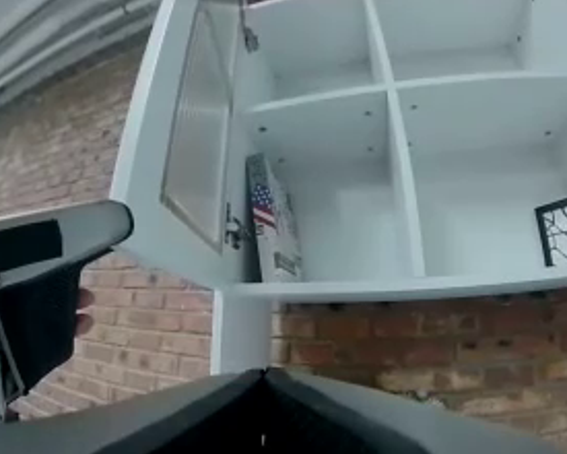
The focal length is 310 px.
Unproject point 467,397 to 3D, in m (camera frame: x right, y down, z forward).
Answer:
(0.381, 0.355, 0.554)

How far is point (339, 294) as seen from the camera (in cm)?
39.5

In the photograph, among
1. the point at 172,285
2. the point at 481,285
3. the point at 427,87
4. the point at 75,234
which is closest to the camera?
the point at 75,234

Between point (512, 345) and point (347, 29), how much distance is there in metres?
0.802

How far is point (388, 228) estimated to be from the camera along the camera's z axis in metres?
0.627

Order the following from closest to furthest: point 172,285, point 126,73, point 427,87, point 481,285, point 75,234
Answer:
point 75,234 < point 481,285 < point 427,87 < point 172,285 < point 126,73

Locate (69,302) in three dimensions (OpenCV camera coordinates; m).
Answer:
(-0.128, 0.046, 0.161)

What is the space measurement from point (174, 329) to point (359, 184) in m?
0.597

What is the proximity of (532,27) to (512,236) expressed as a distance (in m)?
0.497

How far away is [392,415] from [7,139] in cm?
219.5

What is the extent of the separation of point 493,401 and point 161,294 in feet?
2.771

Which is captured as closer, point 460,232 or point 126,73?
point 460,232

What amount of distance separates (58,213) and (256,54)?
668 millimetres

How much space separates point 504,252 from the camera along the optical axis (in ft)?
1.832

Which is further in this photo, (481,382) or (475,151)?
(475,151)

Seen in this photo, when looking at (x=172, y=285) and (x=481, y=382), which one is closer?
(x=481, y=382)

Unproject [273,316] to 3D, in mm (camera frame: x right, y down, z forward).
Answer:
(-24, 213, 722)

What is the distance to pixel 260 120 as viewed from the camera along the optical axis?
0.543 meters

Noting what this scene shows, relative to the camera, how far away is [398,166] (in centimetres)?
44.6

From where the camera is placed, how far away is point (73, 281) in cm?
16.2

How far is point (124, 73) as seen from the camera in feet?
3.908

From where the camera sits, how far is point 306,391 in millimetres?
94

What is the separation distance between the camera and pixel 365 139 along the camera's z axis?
598mm
